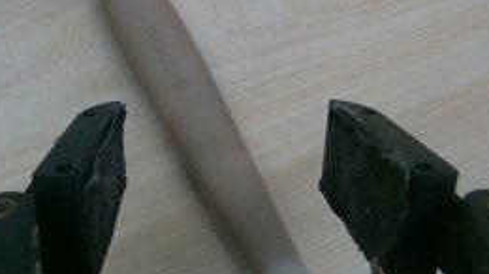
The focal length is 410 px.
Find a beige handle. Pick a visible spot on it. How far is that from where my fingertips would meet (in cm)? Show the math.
Where the fingertips would meet: pixel (228, 128), depth ≈ 11.4 cm
Beige handle: pixel (158, 47), depth ≈ 14.1 cm
Forward = object depth - fingertip depth = 14.1 - 11.4 = 2.7 cm
Right of the fingertips ≈ -2.2 cm
Down from the fingertips ≈ -2.6 cm
Straight-line distance = √(forward² + right² + down²) = √(2.7² + (-2.2)² + (-2.6)²) = 4.3 cm
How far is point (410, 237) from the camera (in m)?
0.073
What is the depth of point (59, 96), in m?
0.145
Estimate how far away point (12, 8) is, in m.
0.146
